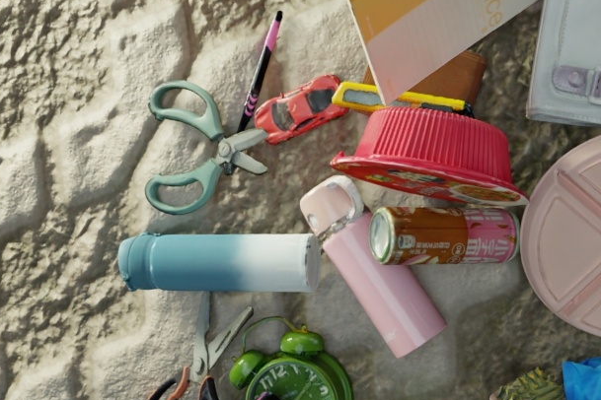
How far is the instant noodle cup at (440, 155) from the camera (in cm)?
87.7
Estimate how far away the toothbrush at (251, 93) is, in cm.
98.8
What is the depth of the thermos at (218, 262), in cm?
98.7
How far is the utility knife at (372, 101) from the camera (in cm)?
93.5
